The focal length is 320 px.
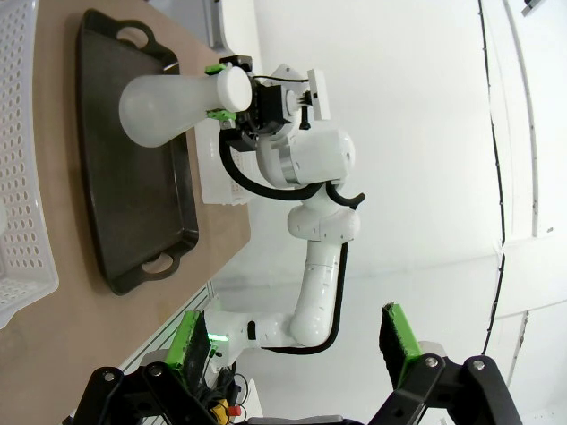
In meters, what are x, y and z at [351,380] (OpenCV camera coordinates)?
(0.447, 1.100, 1.905)

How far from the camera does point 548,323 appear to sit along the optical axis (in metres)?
1.670

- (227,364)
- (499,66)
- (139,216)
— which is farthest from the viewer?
(499,66)

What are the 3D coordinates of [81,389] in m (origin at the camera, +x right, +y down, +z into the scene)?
(-0.241, 0.211, 0.294)

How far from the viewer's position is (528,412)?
1855 millimetres

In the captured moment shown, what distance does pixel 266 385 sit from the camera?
6.516ft

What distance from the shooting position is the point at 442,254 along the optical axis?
165.8 centimetres

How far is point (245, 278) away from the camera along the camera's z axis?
183.0 cm

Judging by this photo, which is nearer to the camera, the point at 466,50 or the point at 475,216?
the point at 466,50

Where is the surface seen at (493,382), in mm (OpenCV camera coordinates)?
(66, 53, 77)

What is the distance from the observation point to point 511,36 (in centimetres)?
131.5

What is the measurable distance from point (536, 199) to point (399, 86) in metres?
1.067

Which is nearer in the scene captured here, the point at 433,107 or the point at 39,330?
the point at 39,330

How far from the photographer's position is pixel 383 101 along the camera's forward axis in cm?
151.5

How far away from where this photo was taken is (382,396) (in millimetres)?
1901

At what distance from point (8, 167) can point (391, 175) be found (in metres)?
1.608

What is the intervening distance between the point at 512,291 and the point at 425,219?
830 millimetres

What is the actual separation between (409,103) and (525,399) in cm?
255.1

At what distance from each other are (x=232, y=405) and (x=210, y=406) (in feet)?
0.417

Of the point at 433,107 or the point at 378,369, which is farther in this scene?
the point at 378,369

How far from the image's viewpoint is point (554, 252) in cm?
156.0

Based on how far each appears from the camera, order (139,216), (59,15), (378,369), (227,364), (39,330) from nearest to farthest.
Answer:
(39,330), (59,15), (139,216), (227,364), (378,369)

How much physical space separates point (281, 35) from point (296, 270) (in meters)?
1.270
